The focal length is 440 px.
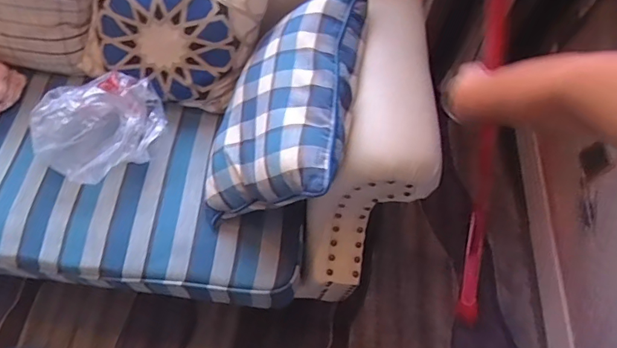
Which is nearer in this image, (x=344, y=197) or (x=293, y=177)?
(x=293, y=177)

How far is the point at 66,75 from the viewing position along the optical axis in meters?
1.042

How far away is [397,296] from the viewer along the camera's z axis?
1.293 metres

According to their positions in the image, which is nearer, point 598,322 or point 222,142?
point 222,142

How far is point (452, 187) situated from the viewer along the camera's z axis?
1346mm

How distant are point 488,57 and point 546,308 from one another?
751 mm

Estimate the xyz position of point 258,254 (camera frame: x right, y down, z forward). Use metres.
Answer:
(-0.109, 0.167, 0.934)

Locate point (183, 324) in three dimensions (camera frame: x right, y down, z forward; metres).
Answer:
(-0.343, 0.403, 1.189)

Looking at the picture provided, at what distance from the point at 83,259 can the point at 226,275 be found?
297 millimetres

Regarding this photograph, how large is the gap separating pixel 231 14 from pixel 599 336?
1.107 m

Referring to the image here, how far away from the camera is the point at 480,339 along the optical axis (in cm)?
128.0

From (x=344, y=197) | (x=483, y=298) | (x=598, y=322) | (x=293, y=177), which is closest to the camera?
(x=293, y=177)

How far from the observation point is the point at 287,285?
35.86 inches

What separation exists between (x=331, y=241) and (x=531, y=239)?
67.1cm

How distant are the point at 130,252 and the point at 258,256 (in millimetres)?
265

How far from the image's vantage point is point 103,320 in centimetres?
118.9

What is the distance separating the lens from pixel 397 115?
875 mm

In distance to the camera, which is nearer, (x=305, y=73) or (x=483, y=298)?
(x=305, y=73)

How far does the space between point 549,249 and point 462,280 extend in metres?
0.242

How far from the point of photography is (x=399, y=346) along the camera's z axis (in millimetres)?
1244

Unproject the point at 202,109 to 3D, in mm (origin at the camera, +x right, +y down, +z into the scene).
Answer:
(-256, -155, 1025)

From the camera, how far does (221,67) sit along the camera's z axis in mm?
975

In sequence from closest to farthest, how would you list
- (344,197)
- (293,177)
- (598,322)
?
(293,177) < (344,197) < (598,322)
